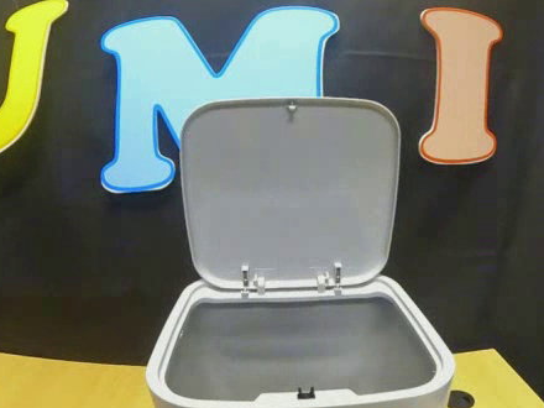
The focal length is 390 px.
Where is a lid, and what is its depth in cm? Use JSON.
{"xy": [288, 158], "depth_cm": 31.7}
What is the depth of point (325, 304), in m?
0.382
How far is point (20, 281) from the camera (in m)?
0.531
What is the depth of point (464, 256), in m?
0.646
